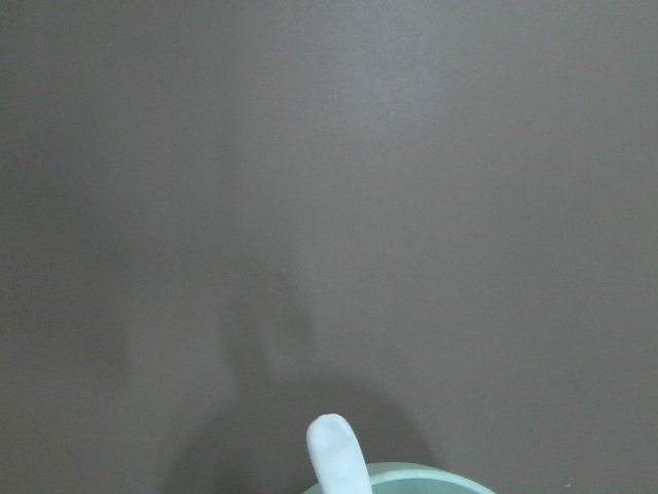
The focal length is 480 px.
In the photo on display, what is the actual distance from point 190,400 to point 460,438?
5.38 inches

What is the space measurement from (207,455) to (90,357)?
6.7 cm

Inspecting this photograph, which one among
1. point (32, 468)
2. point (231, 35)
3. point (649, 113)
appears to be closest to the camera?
point (32, 468)

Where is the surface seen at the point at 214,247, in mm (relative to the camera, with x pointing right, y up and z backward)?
(-54, 1, -224)

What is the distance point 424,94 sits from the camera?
25.6cm

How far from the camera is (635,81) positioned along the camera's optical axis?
29.3 centimetres

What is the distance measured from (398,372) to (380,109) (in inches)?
5.32

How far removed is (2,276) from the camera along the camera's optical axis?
20.2 cm

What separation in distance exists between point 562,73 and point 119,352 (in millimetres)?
282

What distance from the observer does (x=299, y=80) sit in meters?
0.240

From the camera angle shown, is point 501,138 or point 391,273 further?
point 501,138

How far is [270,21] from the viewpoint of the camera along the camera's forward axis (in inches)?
9.39

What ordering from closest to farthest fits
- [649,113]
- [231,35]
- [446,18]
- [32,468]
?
[32,468] < [231,35] < [446,18] < [649,113]

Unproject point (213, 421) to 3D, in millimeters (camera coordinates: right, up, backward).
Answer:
(-53, -78, -218)

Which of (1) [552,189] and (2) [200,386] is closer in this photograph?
(2) [200,386]

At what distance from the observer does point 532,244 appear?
266 mm

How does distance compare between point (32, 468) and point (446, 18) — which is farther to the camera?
point (446, 18)

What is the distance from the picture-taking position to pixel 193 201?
0.223 meters

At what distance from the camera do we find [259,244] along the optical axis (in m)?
0.229

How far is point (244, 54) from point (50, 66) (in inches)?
3.41

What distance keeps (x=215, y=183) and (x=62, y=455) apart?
0.443 feet

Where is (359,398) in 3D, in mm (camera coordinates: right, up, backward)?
(15, -73, -235)

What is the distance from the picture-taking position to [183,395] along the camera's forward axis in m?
0.216
